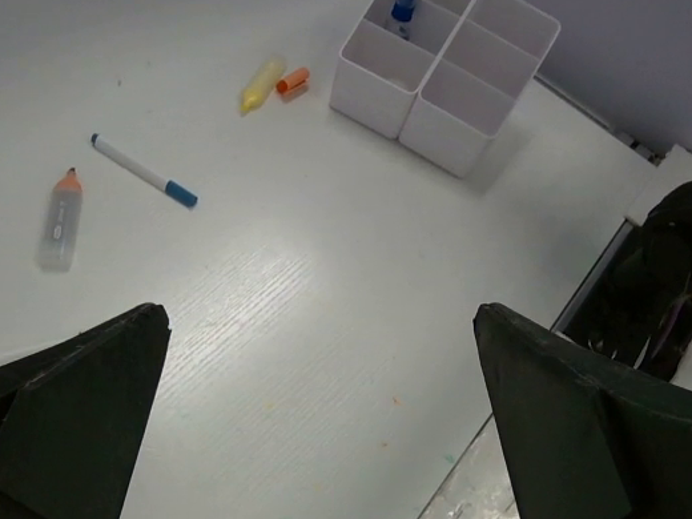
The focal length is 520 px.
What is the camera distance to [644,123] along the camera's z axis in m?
0.724

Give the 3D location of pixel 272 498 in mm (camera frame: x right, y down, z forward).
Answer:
(-54, 174, 379)

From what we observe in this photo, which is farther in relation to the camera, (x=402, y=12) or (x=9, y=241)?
(x=402, y=12)

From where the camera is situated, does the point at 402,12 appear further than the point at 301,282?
Yes

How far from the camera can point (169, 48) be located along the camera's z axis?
0.592m

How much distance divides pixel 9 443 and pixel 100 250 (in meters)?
0.401

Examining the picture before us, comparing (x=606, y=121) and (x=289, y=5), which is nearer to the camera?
(x=289, y=5)

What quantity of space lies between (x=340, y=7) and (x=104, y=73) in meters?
0.331

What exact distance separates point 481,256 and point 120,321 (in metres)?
0.460

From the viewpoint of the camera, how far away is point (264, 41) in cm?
63.6

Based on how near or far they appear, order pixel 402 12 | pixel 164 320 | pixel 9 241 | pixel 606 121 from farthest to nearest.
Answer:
pixel 606 121 > pixel 402 12 > pixel 9 241 > pixel 164 320

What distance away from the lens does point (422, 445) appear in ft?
1.393

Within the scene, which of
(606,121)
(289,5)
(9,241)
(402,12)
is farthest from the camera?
(606,121)

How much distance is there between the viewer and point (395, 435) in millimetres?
423

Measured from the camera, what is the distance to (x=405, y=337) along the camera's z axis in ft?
1.547

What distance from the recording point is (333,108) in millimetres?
602

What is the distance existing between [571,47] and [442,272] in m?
0.438

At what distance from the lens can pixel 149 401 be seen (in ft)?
0.452

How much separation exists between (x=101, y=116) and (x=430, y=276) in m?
0.368

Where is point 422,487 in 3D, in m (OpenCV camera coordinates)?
(0.060, 0.178, 0.407)

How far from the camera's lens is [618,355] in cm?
50.9

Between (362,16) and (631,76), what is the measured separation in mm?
398

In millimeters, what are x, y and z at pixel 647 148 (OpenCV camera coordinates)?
(427, -158, 735)
